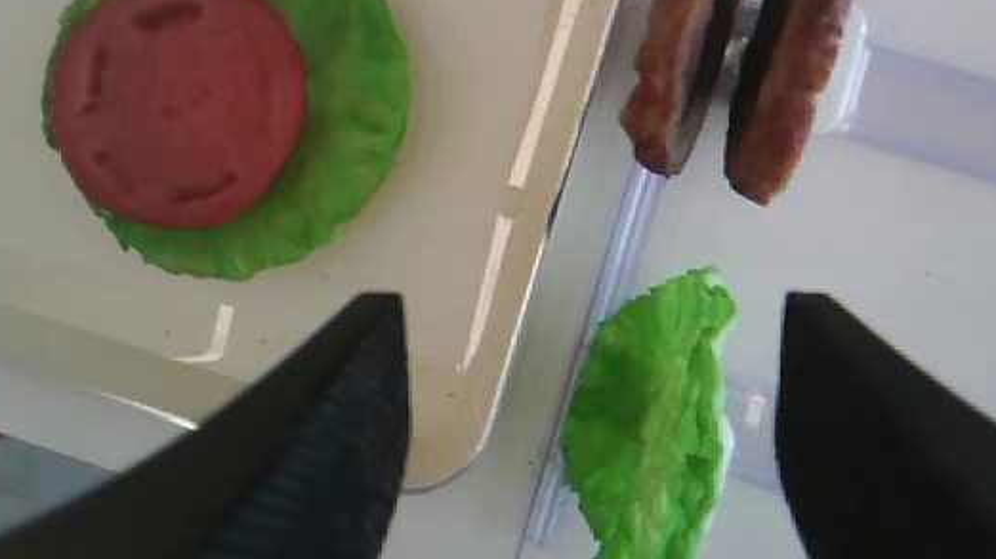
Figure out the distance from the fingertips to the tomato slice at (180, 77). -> 0.23 m
